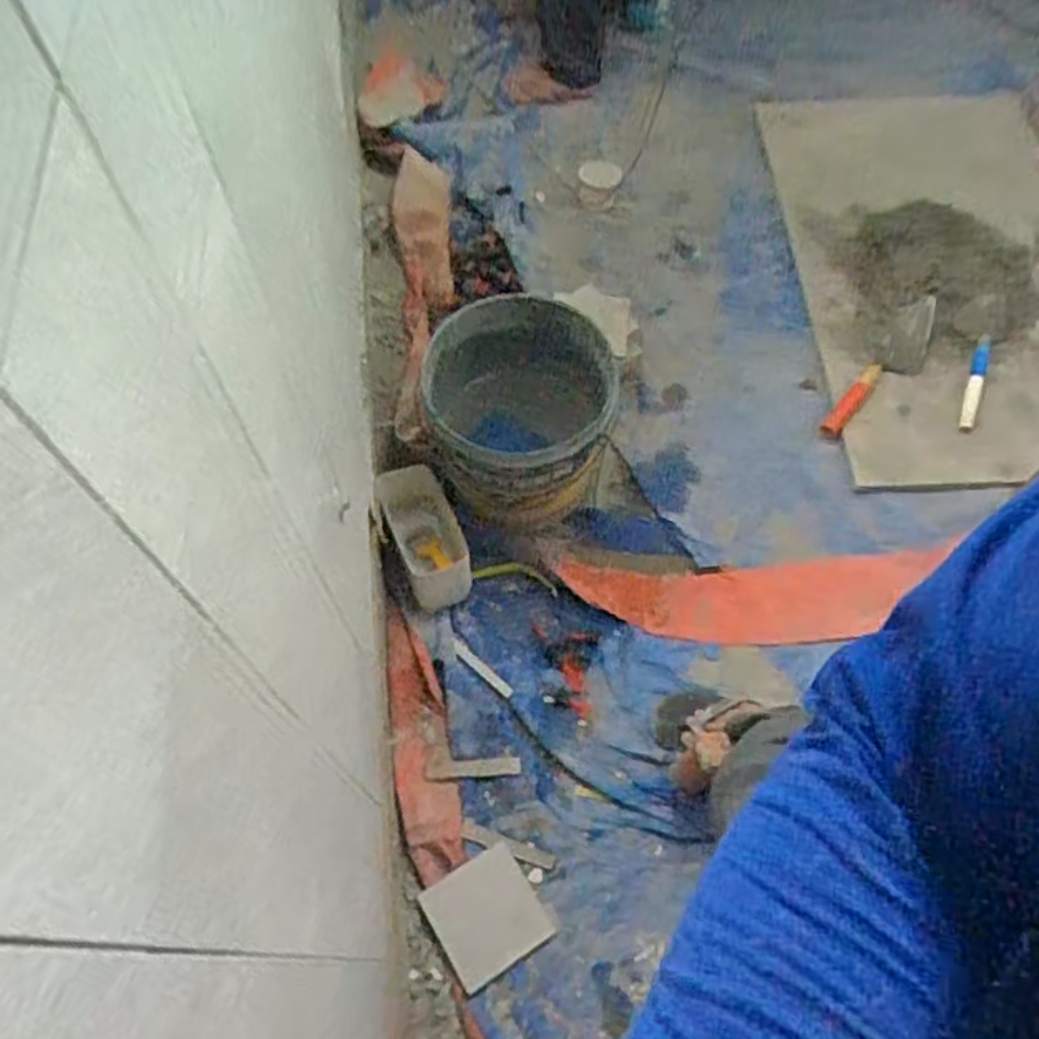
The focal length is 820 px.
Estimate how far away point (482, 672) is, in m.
1.411
